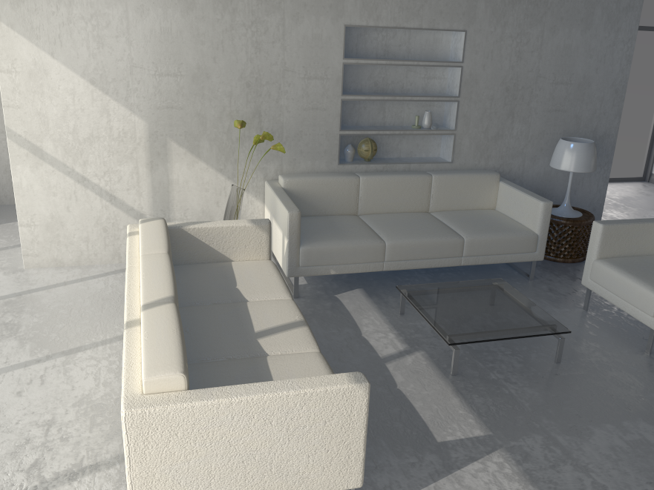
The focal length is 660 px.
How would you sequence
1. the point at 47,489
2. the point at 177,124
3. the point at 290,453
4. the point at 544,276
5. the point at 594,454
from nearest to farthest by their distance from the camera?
the point at 290,453 → the point at 47,489 → the point at 594,454 → the point at 177,124 → the point at 544,276

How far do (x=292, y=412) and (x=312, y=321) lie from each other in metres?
1.80

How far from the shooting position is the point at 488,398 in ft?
10.6

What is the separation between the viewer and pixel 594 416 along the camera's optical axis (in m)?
3.10

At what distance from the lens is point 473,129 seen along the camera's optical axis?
5.10 m

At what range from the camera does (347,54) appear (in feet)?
16.0

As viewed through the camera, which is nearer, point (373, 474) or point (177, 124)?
point (373, 474)

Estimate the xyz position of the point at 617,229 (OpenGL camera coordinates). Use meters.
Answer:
(1.83, 0.10, -4.09)

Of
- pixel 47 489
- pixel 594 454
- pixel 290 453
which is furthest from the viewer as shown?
pixel 594 454

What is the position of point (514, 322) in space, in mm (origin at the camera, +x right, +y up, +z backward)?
(1035, -431, -3607)

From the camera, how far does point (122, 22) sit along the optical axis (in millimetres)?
4223

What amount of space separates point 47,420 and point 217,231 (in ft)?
4.40

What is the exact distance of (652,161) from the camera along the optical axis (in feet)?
25.6

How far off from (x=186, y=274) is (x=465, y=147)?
8.44 feet

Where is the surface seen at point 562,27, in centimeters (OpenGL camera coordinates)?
(180, 167, -501)

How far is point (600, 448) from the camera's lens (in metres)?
2.86

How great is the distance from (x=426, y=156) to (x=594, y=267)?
1.72 m

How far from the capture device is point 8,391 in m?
3.14

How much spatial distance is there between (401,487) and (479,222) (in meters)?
2.54

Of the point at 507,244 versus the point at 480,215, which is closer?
the point at 507,244

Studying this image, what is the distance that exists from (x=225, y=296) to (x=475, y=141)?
2.68m

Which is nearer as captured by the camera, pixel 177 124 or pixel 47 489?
pixel 47 489

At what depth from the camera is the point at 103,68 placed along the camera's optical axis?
14.0 ft
